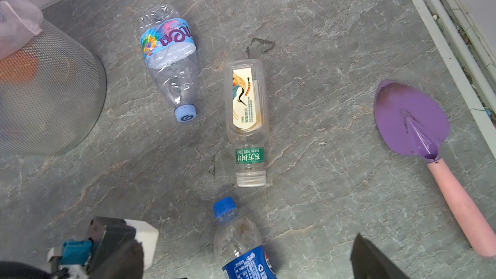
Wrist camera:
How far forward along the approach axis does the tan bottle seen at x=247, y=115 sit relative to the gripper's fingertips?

Approx. 23.0 cm.

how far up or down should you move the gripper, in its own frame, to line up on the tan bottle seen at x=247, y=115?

The gripper should go 5.7 cm down.

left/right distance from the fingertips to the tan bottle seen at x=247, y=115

0.1 cm right, approximately.

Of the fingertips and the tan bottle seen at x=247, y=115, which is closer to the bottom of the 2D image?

The fingertips are nearer the bottom of the 2D image than the tan bottle seen at x=247, y=115.

